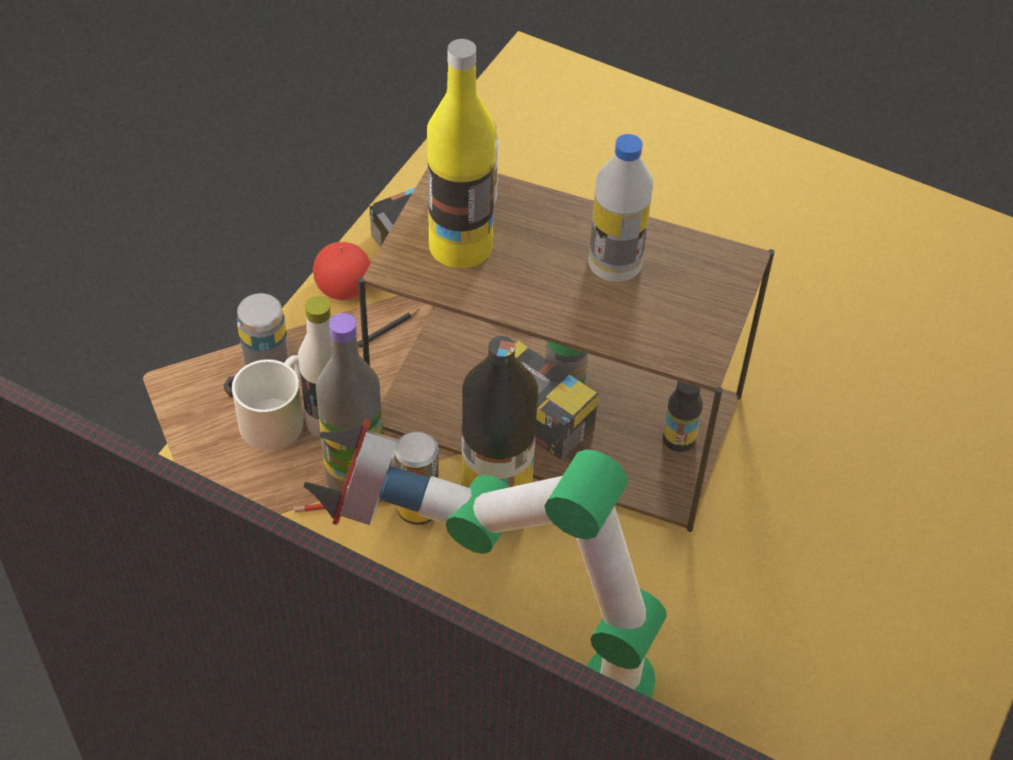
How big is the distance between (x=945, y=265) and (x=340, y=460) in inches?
37.03

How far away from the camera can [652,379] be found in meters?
2.17

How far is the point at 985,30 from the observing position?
374.2 centimetres

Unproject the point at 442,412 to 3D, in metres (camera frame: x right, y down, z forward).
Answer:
(-0.084, 0.043, 2.127)

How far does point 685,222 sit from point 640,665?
0.79 meters

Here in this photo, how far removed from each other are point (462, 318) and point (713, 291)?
449mm

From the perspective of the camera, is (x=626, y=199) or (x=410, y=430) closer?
(x=626, y=199)

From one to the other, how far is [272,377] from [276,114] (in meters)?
1.53

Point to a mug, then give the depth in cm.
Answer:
(268, 403), 213.3 cm

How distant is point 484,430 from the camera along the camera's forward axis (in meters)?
1.86

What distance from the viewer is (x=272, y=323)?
6.887 ft

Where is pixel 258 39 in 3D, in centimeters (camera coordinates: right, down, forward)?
(-56.0, -77.1, 365.6)

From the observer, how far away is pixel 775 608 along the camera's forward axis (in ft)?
6.45

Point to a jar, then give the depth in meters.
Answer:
(262, 328), 2.098 meters

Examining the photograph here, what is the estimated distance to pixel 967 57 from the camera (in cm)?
368.1

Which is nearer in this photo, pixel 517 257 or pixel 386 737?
pixel 386 737

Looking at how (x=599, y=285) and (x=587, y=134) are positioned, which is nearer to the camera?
(x=599, y=285)

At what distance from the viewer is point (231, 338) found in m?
3.11

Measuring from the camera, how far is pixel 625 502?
2.05 metres
